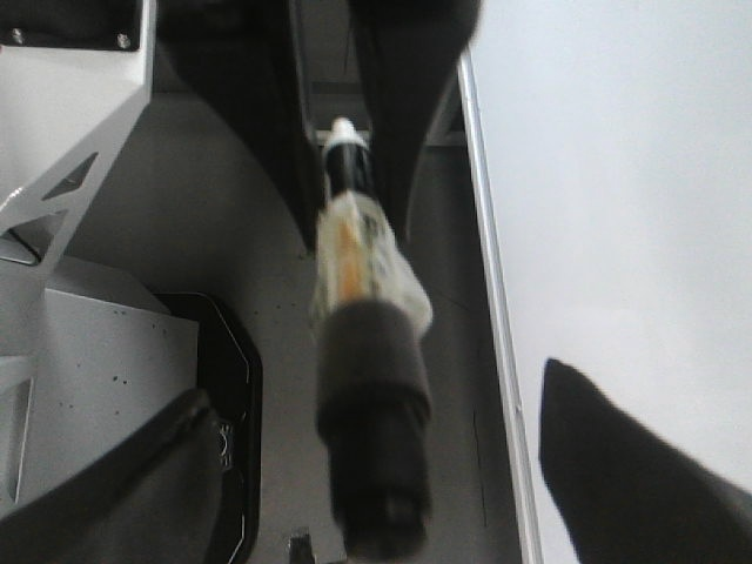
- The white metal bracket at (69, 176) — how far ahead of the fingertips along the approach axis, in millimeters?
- roughly 341 mm
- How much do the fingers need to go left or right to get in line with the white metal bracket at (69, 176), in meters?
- left by 0.236 m
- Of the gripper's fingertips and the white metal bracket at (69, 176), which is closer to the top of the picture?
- the white metal bracket at (69, 176)
